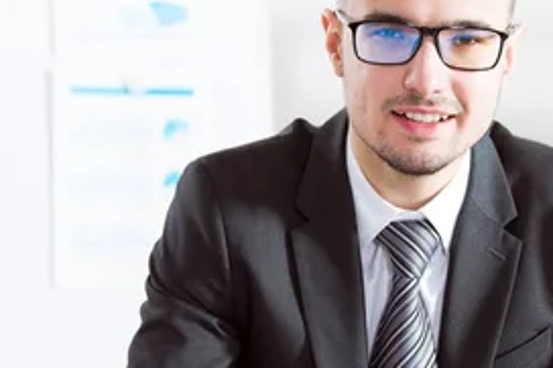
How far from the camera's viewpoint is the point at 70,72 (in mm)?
3053

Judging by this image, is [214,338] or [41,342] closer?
[214,338]

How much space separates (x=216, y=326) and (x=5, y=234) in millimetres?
1208

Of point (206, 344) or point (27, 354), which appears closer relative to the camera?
point (206, 344)

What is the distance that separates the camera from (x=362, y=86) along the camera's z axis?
6.20 feet

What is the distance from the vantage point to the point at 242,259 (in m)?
1.94

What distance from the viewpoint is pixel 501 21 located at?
1.90m

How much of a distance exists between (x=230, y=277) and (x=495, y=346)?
305 millimetres

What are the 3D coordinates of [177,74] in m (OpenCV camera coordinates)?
(-0.17, -0.19, 3.06)

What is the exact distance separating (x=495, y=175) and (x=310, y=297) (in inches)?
10.9

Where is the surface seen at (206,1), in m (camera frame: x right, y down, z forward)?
(-0.12, -0.32, 3.07)

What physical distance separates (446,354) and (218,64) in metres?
1.26

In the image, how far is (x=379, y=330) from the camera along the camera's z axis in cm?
193

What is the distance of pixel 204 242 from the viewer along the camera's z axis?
1.95m

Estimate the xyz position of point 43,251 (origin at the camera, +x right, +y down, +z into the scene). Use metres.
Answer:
(-0.41, 0.12, 3.06)

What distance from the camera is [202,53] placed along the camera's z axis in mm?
3068

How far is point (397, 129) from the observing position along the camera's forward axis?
6.19 ft

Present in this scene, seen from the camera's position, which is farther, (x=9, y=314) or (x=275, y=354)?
(x=9, y=314)

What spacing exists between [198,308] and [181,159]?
3.80 ft

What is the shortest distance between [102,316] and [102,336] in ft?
0.12

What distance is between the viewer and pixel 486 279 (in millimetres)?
1940
